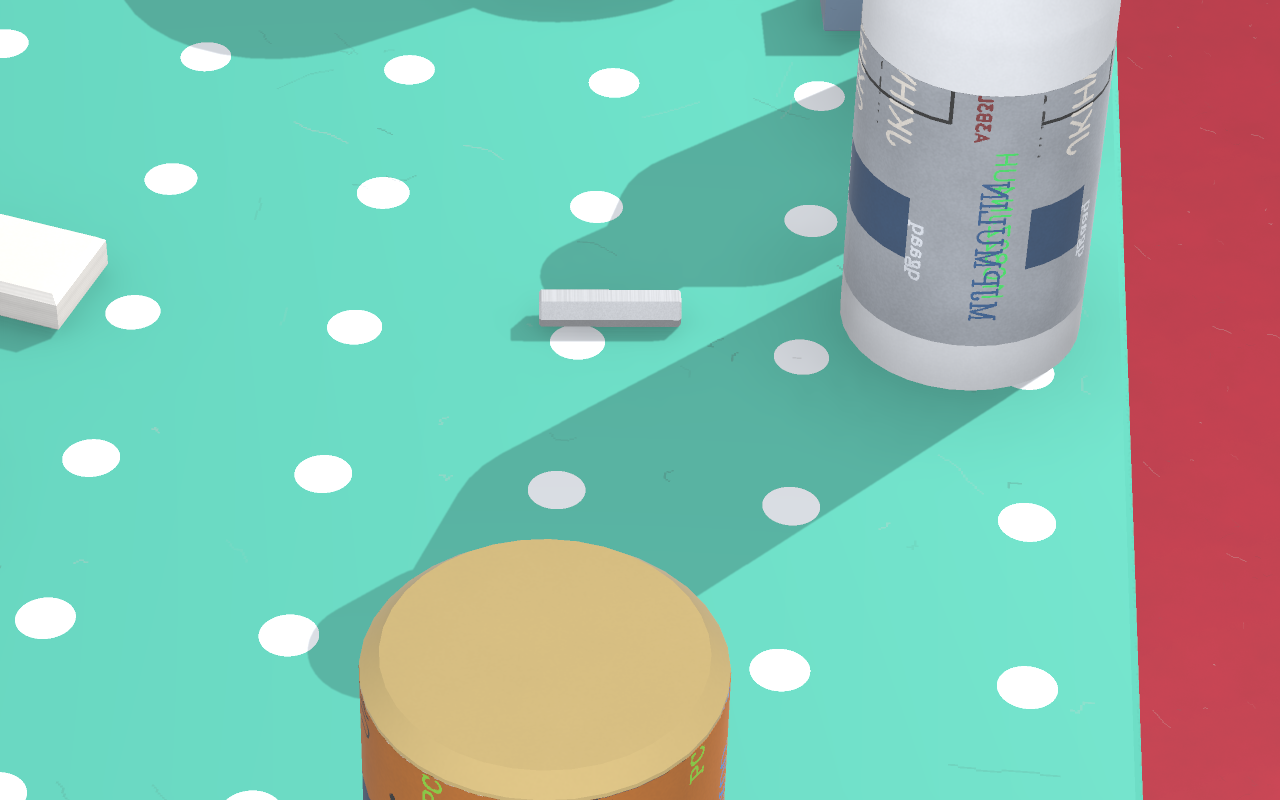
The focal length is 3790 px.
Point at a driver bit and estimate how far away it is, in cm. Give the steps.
Location: (609, 308)
Edge pixels: (539, 308), (680, 308)
Size in pixels = 680 - 539 = 141 px
Physical size ≈ 3.7 cm
Depth = focal length · physical size / size in pixels = 3790 · 3.7 / 141 = 99.5 cm
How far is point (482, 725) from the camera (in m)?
0.73
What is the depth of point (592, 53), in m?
1.10
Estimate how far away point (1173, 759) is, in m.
2.17
